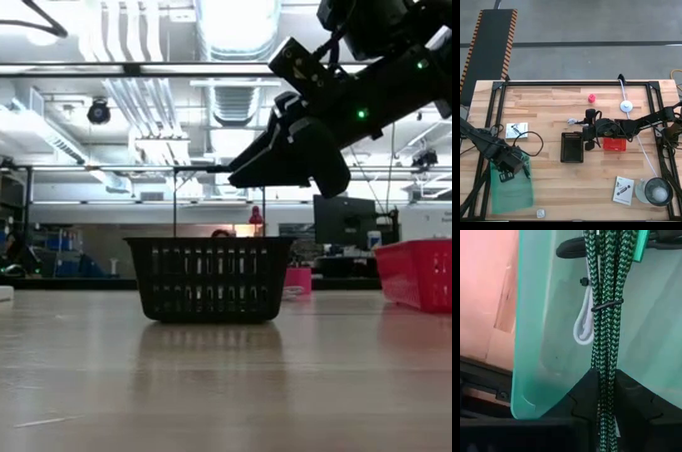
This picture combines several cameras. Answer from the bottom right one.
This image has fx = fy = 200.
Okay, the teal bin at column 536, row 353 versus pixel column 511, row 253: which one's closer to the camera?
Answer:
Pixel column 511, row 253
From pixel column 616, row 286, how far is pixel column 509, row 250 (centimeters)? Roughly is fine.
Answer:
Roughly 12 cm
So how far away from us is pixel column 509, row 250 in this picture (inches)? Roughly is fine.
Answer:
Roughly 7 in
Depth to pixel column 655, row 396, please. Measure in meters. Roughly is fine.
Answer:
Roughly 0.07 m
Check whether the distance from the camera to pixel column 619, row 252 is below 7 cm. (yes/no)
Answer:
No
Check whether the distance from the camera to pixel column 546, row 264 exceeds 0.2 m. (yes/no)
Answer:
No
